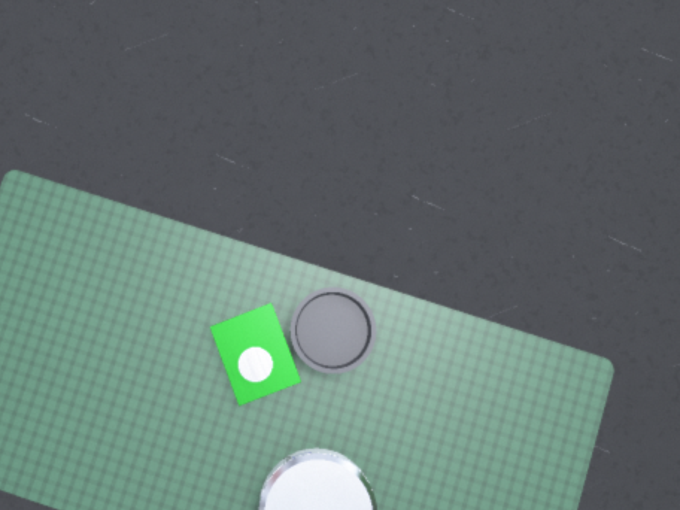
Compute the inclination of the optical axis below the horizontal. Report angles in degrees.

83°

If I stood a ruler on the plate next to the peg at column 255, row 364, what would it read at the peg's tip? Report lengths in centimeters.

0.6 cm

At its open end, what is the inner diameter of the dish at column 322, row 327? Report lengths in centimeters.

5.7 cm

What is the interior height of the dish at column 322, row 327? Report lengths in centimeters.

1.3 cm

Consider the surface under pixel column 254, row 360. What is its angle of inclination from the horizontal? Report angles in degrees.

0°

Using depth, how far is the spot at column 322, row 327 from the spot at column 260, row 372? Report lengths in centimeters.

6.0 cm

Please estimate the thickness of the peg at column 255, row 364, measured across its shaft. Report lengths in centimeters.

2.5 cm

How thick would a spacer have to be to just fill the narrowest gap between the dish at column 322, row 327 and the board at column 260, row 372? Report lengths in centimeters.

0.4 cm

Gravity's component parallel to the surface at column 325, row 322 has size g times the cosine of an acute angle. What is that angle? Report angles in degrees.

90°

